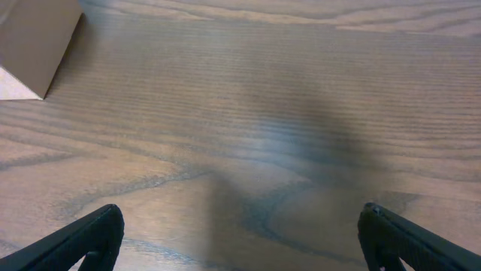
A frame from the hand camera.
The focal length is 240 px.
the box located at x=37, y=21 offset from gripper (L/R): left by 18.7 cm
the box forward distance from tips along the gripper's pointing direction: 17.4 cm
required vertical gripper shift to the box, wrist frame: up by 7.3 cm
